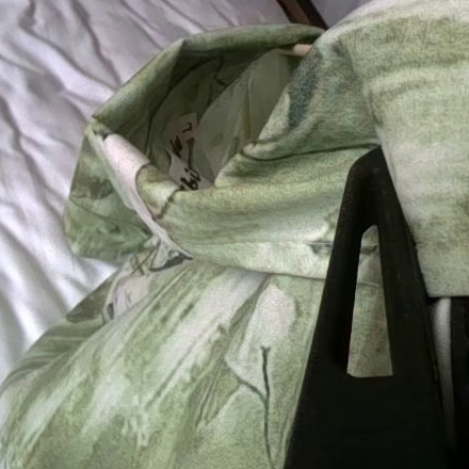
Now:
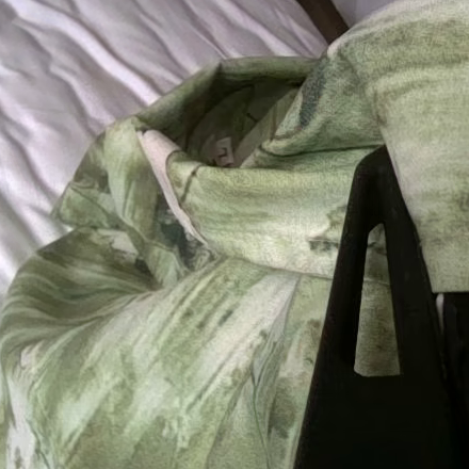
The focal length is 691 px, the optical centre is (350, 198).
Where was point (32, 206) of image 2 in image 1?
[67, 276]
